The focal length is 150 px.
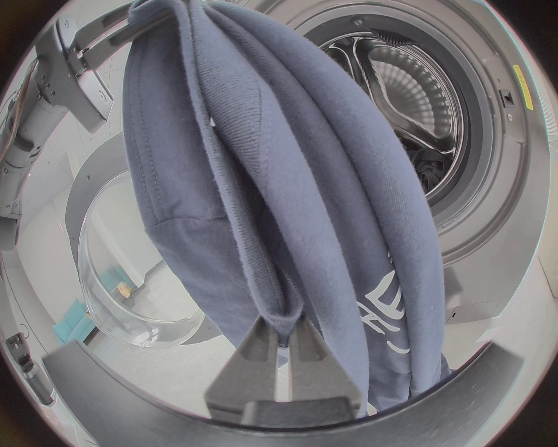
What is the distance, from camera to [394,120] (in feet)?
0.95

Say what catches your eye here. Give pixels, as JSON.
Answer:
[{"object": "drum", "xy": [430, 169]}, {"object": "garment", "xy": [279, 175]}]

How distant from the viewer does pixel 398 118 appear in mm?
282

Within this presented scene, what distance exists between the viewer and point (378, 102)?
0.928 ft

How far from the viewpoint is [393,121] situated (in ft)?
0.96
